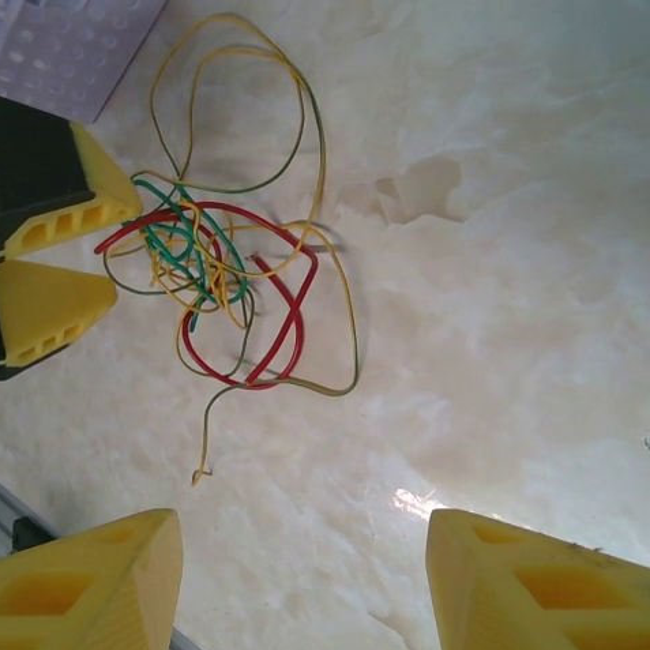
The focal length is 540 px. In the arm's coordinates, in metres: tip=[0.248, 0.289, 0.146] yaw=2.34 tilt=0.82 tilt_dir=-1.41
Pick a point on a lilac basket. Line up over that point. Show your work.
Lilac basket: at (53, 55)
Spot straight below the gripper: (546, 422)
Offset right in the picture ≈ -0.258 m
Offset up in the picture ≈ 0.196 m
Picture right, in the arm's axes = (cos(yaw), sin(yaw)) = (cos(2.34), sin(2.34)) = (-0.696, 0.718)
Picture up, in the arm's axes = (-sin(yaw), cos(yaw)) = (-0.718, -0.696)
Move = offset right × picture right + offset up × picture up = -0.258 × (-0.696, 0.718) + 0.196 × (-0.718, -0.696) = (0.039, -0.322) m
Target = tip + move = (0.248, 0.289) + (0.039, -0.322) = (0.287, -0.033) m
Length of the move = √(0.039² + (-0.322)²) = 0.324 m
Lined up to begin with (within 0.02 m)? 0.324 ≥ 0.02, so no
